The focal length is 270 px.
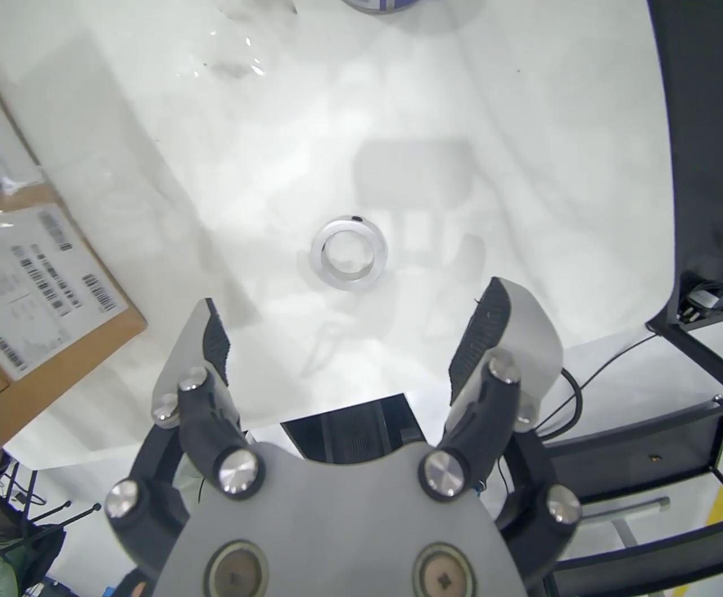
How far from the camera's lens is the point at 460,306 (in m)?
0.20

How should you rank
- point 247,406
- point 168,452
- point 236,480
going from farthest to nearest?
point 247,406, point 168,452, point 236,480

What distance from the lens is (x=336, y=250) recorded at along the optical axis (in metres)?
0.19

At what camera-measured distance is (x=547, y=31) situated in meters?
0.12

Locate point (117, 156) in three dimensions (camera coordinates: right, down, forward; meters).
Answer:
(-0.166, -0.095, 0.183)

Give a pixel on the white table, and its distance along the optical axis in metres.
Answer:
[395,112], 0.150 metres

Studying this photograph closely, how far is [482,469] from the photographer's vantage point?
0.06 m

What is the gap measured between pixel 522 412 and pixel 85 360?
0.887ft

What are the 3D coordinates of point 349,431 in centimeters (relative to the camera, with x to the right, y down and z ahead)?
(-0.2, 31.5, 59.5)

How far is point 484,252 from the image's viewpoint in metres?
0.18

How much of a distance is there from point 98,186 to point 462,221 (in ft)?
0.88

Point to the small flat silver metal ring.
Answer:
(348, 261)

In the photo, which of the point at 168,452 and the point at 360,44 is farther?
the point at 360,44

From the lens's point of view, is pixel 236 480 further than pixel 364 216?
No

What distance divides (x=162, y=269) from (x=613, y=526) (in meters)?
1.95

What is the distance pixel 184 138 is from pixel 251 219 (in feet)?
0.22

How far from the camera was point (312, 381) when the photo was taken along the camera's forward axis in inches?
9.78

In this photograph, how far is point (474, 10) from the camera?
12.4 cm

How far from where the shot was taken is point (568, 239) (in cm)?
16.7
